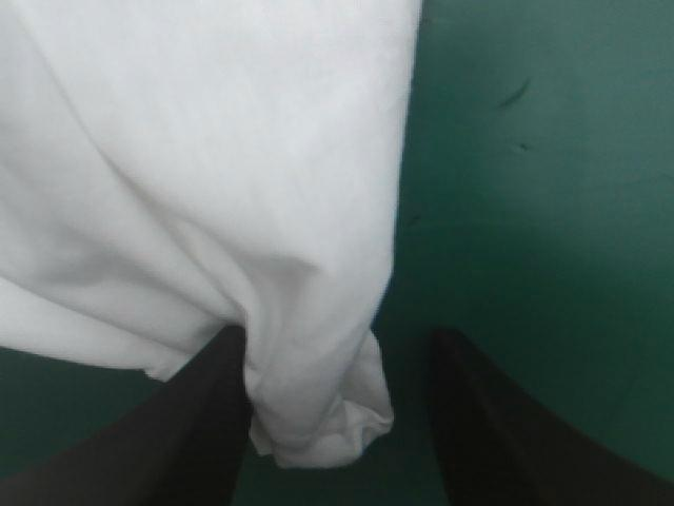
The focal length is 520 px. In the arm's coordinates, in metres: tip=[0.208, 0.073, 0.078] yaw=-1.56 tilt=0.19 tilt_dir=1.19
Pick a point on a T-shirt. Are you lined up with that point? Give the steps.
T-shirt: pixel (212, 158)
Where the gripper would land: (341, 365)
Offset right in the image ≈ -0.022 m
Offset up in the image ≈ 0.050 m
Image right, in the arm's axes = (cos(yaw), sin(yaw)) = (cos(-1.56), sin(-1.56)) = (0.011, -1.000)
Image up, in the arm's axes = (-sin(yaw), cos(yaw)) = (1.000, 0.011)
Move = offset right · image right + offset up · image up = -0.022 · (0.011, -1.000) + 0.050 · (1.000, 0.011) = (0.050, 0.023) m
Goal = tip + move = (0.208, 0.073) + (0.050, 0.023) = (0.258, 0.096) m
Distance to move = √(0.050² + 0.023²) = 0.055 m
Lined up (within 0.02 m)? 0.055 ≥ 0.02, so no
